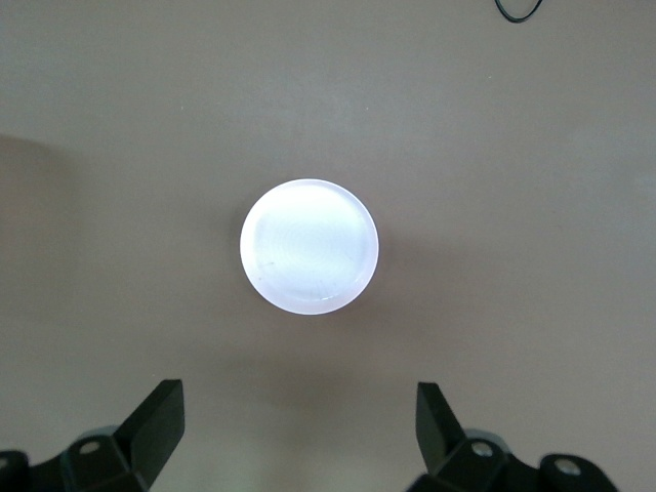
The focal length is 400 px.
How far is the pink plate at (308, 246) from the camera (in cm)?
54.2
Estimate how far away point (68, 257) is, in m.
0.558
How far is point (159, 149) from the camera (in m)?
0.526
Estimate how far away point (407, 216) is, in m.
0.539
